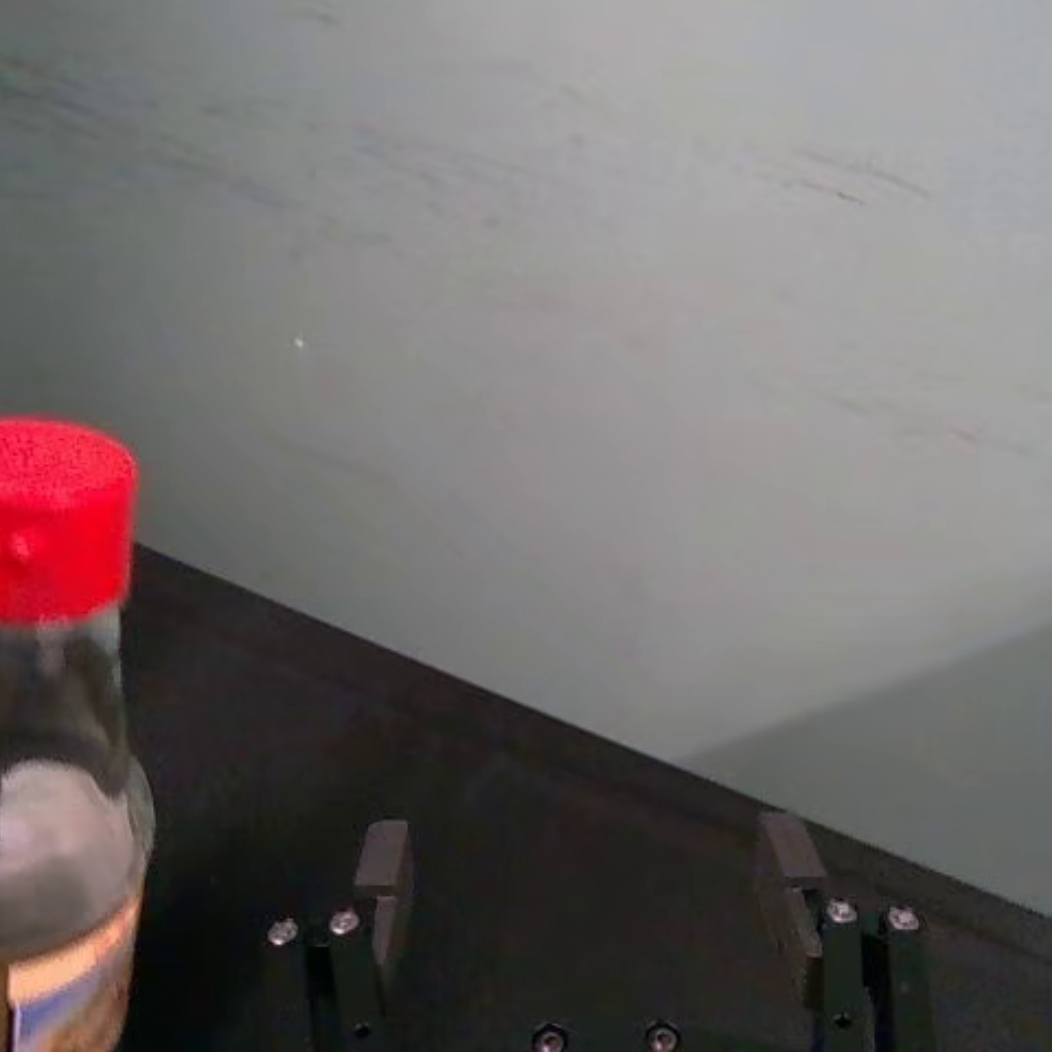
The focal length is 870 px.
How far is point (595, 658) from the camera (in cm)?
72.0
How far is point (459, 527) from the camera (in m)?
0.711
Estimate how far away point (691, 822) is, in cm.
36.1
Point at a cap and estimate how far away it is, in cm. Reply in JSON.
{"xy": [27, 505], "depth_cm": 12.1}
